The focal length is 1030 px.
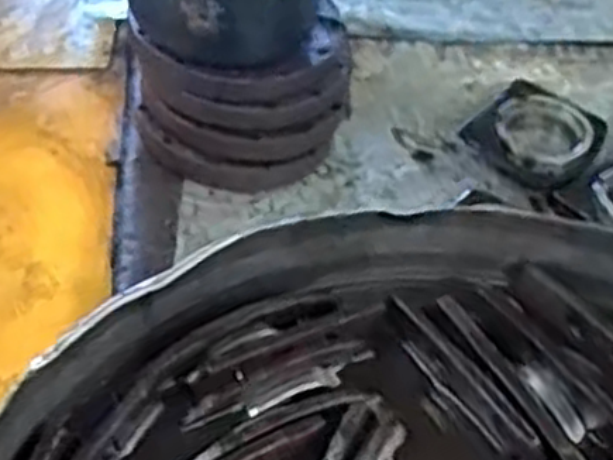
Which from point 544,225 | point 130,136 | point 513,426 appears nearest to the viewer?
point 513,426

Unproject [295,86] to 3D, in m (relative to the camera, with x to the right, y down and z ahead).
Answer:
(-0.014, -0.165, 1.194)

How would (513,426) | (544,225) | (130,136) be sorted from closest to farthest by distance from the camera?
(513,426) < (544,225) < (130,136)

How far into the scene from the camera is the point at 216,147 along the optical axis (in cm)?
121.2

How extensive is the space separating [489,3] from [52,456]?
4.005 feet

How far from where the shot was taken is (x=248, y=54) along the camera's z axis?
1.148 m

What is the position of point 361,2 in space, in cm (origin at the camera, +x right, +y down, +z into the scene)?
(8.4, -35.1, 160.0)

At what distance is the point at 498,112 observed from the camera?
4.370 ft

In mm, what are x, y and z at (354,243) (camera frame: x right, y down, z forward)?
(31, 9, 698)

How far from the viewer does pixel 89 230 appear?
119.2 cm

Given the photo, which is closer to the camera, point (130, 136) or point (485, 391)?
point (485, 391)

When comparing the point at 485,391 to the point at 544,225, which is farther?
the point at 544,225

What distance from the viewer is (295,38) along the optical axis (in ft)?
3.796

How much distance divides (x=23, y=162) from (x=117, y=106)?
0.165 m

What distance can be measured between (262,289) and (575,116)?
77.7 cm

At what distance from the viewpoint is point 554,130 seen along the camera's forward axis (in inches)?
52.90

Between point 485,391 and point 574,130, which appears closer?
point 485,391

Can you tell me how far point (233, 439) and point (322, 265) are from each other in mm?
149

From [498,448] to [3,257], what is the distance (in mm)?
729

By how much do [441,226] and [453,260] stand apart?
0.030 metres

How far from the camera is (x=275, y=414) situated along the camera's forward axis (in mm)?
625

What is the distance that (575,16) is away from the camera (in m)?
1.578

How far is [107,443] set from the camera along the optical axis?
591mm
